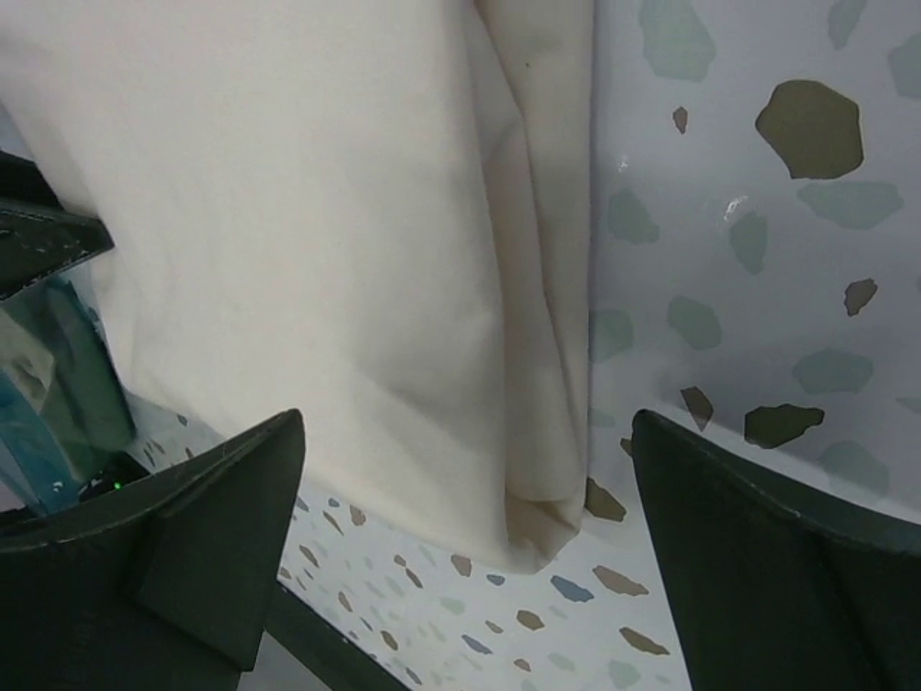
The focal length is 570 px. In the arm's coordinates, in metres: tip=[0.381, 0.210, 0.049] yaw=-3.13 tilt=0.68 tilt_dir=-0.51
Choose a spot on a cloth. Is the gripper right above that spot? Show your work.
Cloth: at (337, 190)
Going straight down, the gripper lands at: (466, 422)
Error right in the picture ≈ -0.043 m
Error up in the picture ≈ 0.054 m
Picture right, in the arm's axes = (cos(yaw), sin(yaw)) = (cos(-3.13), sin(-3.13)) = (-1.000, -0.012)
Picture up, in the arm's axes = (-sin(yaw), cos(yaw)) = (0.012, -1.000)
Move = error right × picture right + error up × picture up = -0.043 × (-1.000, -0.012) + 0.054 × (0.012, -1.000) = (0.044, -0.053) m
Target = tip + move = (0.381, 0.210) + (0.044, -0.053) = (0.425, 0.157) m
Distance to move = √(0.044² + (-0.053)²) = 0.069 m
Lined up (within 0.02 m)? 0.069 ≥ 0.02, so no
